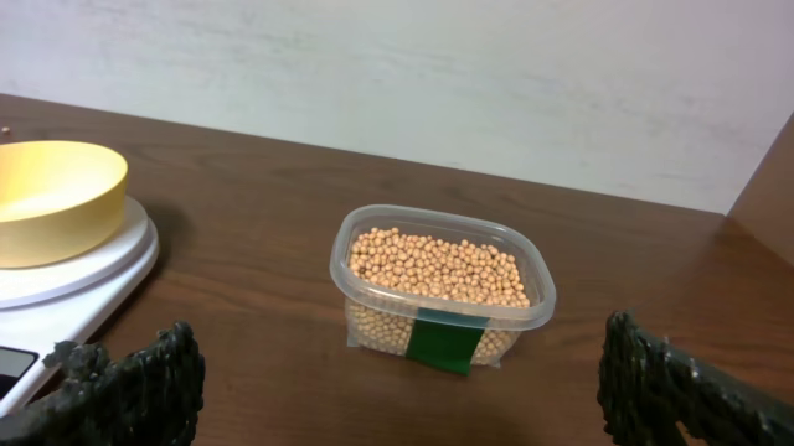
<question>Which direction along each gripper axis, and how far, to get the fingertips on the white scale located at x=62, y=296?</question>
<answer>Left 0.223 m; down 0.087 m; forward 0.149 m.</answer>
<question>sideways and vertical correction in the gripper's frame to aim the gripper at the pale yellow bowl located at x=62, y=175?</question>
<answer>Left 0.263 m; down 0.027 m.</answer>
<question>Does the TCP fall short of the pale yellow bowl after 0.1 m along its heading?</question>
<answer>Yes.</answer>
